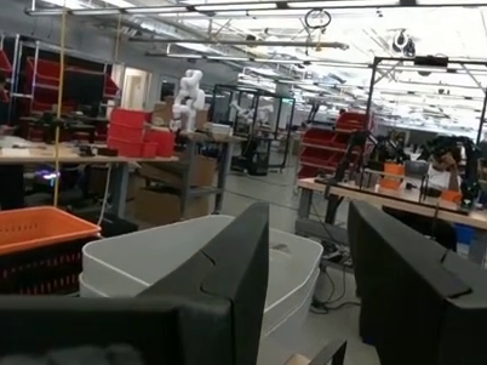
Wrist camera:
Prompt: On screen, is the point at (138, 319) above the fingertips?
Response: no

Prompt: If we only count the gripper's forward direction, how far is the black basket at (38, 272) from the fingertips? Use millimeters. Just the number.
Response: 223

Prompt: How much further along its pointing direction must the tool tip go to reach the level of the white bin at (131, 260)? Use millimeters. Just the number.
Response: 198

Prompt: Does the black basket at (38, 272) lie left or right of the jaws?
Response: left

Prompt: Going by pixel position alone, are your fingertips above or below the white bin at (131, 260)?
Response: above

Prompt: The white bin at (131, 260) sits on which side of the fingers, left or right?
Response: left

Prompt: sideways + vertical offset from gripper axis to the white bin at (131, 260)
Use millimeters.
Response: 135 to the left, then 162 down

